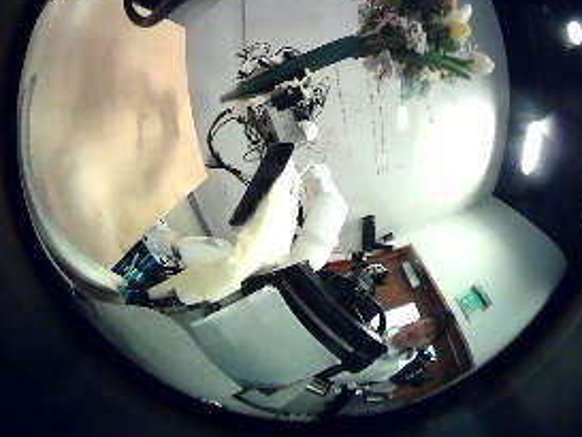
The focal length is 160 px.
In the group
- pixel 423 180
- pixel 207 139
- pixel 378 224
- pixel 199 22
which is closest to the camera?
pixel 207 139

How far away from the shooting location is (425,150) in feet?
3.24

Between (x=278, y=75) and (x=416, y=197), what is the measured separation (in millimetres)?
1608

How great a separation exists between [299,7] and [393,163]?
4.513ft

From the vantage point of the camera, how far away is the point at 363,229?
1485 millimetres

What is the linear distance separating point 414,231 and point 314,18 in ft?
7.18

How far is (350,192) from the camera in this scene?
1.26 meters

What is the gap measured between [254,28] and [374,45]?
1096 mm

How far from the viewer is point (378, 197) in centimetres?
127.6

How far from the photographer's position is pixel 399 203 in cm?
132.1

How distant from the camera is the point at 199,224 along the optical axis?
174.5cm

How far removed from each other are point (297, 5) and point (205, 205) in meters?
1.89

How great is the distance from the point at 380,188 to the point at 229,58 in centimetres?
154.7

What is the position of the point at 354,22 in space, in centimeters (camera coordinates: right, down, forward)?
(41.3, -117.0, 42.9)

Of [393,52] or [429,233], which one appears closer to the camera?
[393,52]

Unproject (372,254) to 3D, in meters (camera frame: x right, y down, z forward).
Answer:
(0.778, 0.430, 1.648)

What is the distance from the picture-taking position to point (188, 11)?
0.41 metres

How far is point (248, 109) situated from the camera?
0.22 metres

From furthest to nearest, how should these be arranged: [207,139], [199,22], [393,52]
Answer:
[199,22]
[207,139]
[393,52]

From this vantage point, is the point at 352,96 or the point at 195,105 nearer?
the point at 352,96

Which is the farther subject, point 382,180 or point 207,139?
point 382,180

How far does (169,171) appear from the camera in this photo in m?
0.55

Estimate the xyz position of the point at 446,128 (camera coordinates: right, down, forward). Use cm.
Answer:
(132.6, -55.0, 85.5)
